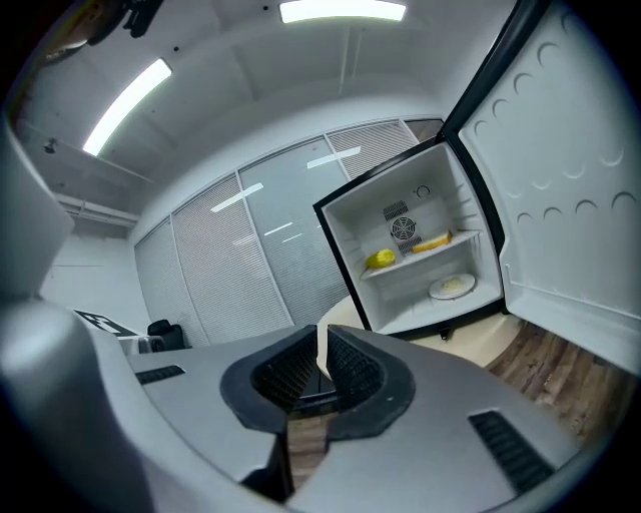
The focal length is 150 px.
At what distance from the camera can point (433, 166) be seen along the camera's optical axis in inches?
13.35

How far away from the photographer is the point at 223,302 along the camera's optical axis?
1448 mm

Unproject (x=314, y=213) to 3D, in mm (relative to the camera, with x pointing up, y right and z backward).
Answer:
(390, -70, -1485)

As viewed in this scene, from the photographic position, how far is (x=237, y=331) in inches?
56.30

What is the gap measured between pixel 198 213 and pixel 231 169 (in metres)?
0.67

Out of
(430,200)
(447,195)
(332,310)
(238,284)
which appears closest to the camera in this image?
(447,195)

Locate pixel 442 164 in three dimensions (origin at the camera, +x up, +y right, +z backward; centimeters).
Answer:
(23.5, 32.1, -30.7)

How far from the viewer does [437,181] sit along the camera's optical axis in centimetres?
39.6

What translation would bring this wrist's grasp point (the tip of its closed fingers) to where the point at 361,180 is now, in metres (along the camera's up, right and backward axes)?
(0.239, 0.108, -0.255)

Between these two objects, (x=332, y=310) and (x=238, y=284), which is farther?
(x=238, y=284)

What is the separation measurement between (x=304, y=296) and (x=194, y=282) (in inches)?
52.95

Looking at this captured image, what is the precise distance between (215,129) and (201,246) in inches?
68.96

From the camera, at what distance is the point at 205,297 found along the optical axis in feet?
4.77

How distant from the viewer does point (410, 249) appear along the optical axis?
505 mm

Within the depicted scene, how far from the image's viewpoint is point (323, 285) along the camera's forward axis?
4.727 ft

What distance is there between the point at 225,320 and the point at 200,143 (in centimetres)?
246.2

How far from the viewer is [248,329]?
1430 millimetres

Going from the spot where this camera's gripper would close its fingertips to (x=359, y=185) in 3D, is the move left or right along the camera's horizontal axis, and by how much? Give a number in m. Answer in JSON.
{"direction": "right", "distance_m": 0.103}

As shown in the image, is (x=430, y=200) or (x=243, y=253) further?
(x=243, y=253)

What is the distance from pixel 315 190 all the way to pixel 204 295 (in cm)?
171.6

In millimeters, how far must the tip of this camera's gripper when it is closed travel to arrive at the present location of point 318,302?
1394

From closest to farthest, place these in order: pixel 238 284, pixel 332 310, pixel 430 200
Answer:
pixel 430 200
pixel 332 310
pixel 238 284

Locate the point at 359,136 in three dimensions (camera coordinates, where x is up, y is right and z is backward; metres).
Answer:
(1.412, 0.451, -1.548)

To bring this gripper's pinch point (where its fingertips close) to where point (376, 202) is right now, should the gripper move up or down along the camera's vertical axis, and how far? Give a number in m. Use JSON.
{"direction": "up", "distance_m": 0.238}

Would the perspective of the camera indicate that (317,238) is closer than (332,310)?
No

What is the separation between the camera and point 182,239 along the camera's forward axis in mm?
1504

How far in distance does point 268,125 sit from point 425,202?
2.12 metres
